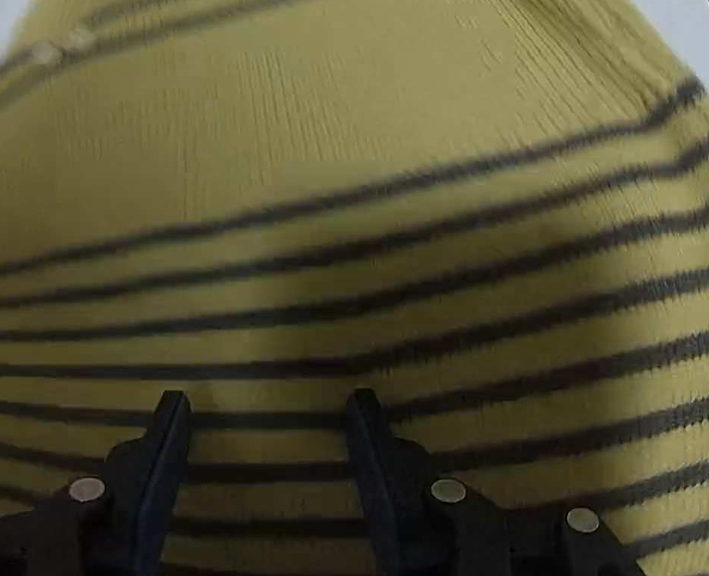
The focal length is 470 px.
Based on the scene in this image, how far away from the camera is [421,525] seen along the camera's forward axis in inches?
2.75

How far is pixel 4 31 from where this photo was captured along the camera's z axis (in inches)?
10.27

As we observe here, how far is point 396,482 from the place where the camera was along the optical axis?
0.081 metres

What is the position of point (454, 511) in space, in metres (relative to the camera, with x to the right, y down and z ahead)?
(0.018, 0.036, 0.069)

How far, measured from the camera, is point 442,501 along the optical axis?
72mm

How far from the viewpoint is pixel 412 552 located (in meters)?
0.064

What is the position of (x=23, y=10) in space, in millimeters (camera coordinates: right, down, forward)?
(-264, -239, 262)

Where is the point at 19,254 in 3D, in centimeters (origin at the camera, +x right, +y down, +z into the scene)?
(-14.6, -1.5, 16.5)

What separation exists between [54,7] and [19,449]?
0.281 metres

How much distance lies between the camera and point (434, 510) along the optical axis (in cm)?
7.0

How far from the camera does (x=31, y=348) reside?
0.152 metres

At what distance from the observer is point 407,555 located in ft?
0.209

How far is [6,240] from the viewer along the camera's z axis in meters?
0.168
